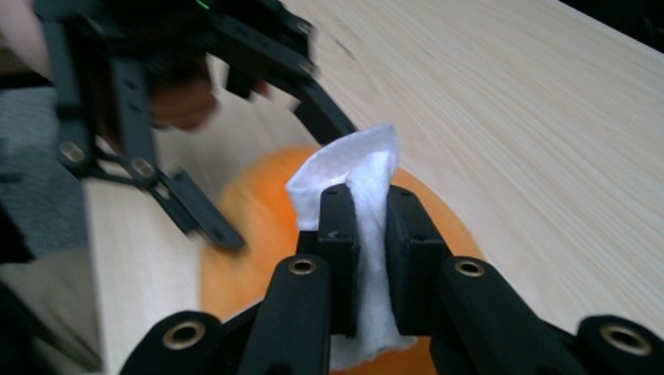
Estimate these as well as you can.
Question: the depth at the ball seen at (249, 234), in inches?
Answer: 4.3 inches or so.

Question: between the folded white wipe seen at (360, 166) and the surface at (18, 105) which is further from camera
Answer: I'd go with the surface at (18, 105).

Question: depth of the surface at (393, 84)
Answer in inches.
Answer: It's 13.3 inches away.

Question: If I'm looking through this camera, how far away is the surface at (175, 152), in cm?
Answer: 27.2 centimetres from the camera.

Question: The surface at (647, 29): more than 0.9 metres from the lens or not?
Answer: yes

